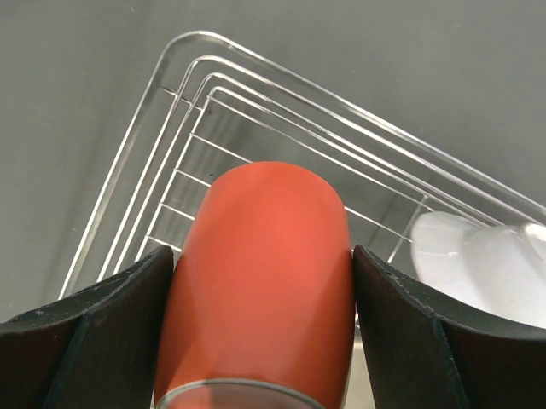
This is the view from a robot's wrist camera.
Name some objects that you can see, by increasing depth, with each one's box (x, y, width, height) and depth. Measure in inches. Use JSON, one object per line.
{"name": "white ceramic cup", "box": [411, 212, 135, 116], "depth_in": 7.2}
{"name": "metal wire basket", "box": [59, 32, 487, 265], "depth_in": 10.7}

